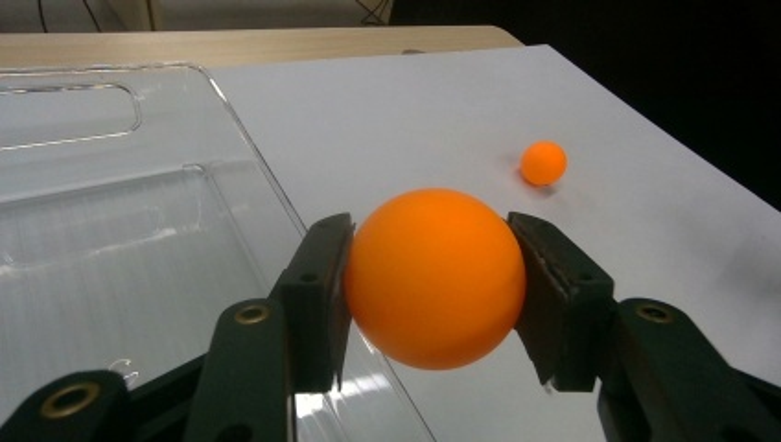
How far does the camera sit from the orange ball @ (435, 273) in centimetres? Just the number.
6.9

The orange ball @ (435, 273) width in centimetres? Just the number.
3.6

